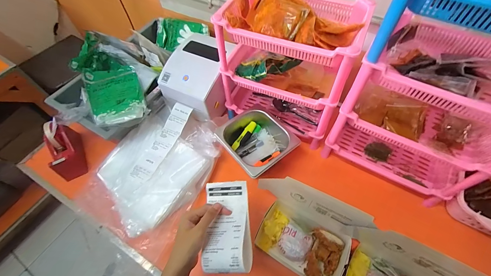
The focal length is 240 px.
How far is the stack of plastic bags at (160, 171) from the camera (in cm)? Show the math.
Opposite edges: (109, 222), (212, 129)
Actual span ≈ 38.3 cm
Span in pixels = sqrt((212 - 109)^2 + (222 - 129)^2) = 139 px
Distance from the camera = focal length * actual span / span in pixels = 240 * 38.3 / 139 = 66.1 cm
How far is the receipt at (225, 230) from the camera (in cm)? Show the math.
Opposite edges: (226, 181), (226, 273)
Actual span ≈ 16.6 cm
Span in pixels = 273 - 181 = 92 px
Distance from the camera = focal length * actual span / span in pixels = 240 * 16.6 / 92 = 43.3 cm
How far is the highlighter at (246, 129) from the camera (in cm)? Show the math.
Opposite edges: (255, 122), (231, 148)
Actual span ≈ 10.0 cm
Span in pixels = sqrt((255 - 231)^2 + (148 - 122)^2) = 35 px
Distance from the camera = focal length * actual span / span in pixels = 240 * 10.0 / 35 = 68.6 cm
